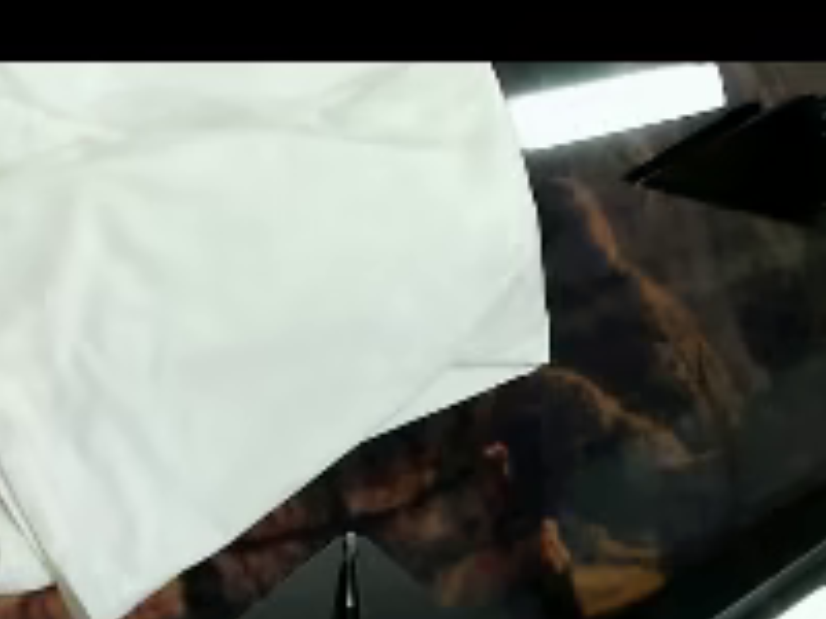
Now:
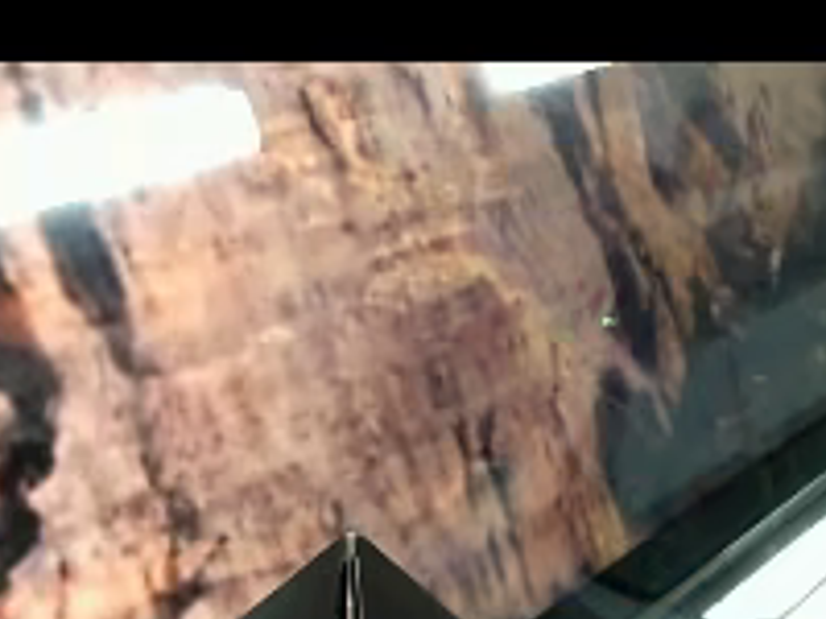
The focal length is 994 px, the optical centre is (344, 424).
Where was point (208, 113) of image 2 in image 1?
[266, 152]
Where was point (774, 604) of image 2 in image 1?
out of view
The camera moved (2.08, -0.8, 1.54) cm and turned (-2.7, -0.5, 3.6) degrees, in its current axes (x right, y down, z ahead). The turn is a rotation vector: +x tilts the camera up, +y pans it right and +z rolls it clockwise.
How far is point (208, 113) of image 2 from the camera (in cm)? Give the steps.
Same point in image 1: (266, 152)
Lens distortion: small
Without the rotation = (266, 152) rotated by (2.7, 0.5, -3.6) degrees = (255, 106)
Parallax in x = 255 − 208 = 47 px
Pixels from centre = 255 − 344 = -89 px
Depth = (focal length × move right − pixels from centre × move ahead) ÷ parallax = (994 × 2.08 − (-89) × 1.54) ÷ 47 = (2067.52 − (-137.06)) ÷ 47 = 2204.58 ÷ 47 = 46.9 cm
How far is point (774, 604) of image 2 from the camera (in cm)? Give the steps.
Same point in image 1: out of view, so can't triangulate
Depth ≈ 71.7 cm
